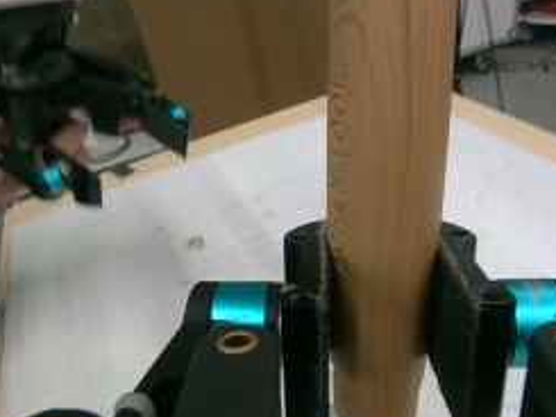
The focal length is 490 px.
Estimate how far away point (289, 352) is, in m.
0.08
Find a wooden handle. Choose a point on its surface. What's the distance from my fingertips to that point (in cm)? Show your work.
Where the fingertips would meet: at (364, 281), depth: about 11.2 cm
Wooden handle: at (393, 10), depth: about 7.6 cm
Ahead = object depth - fingertip depth = 7.6 - 11.2 = -3.6 cm
Right of the fingertips: about 0.2 cm
Down from the fingertips: about -4.5 cm
Straight-line distance = sqrt(ahead^2 + right^2 + down^2) = sqrt((-3.6)^2 + 0.2^2 + (-4.5)^2) = 5.8 cm
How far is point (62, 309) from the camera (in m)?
0.41
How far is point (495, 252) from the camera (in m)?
0.38
